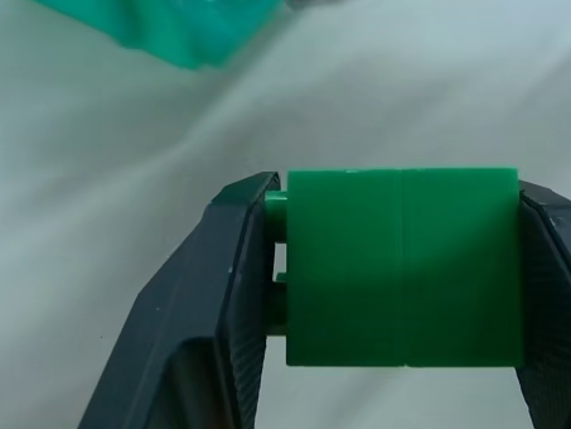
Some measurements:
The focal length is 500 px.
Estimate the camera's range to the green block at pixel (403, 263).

Around 8.4 centimeters.

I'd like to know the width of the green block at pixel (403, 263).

Around 3.9 centimeters.

